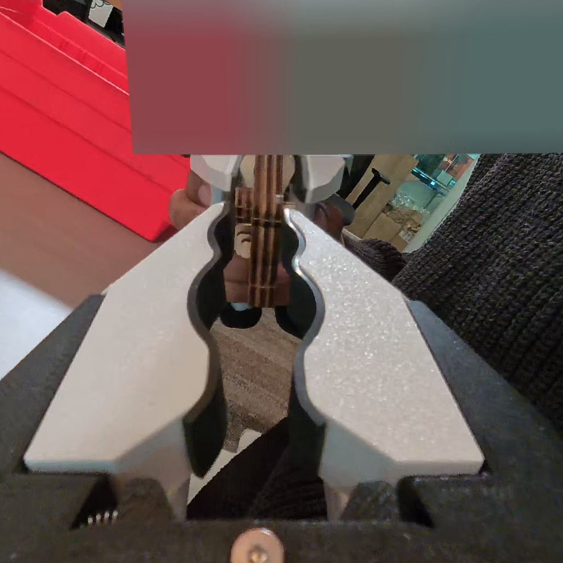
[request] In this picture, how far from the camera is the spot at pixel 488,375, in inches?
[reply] It's 3.2 in away.
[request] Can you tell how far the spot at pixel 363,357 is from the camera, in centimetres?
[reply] 8.2 cm, roughly.
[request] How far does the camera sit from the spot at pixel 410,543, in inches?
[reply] Looks like 2.1 in.
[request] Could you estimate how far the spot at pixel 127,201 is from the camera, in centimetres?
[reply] Approximately 36.7 cm.
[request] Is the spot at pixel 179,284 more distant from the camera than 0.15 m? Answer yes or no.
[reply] no
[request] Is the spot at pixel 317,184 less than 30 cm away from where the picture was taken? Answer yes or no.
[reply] yes
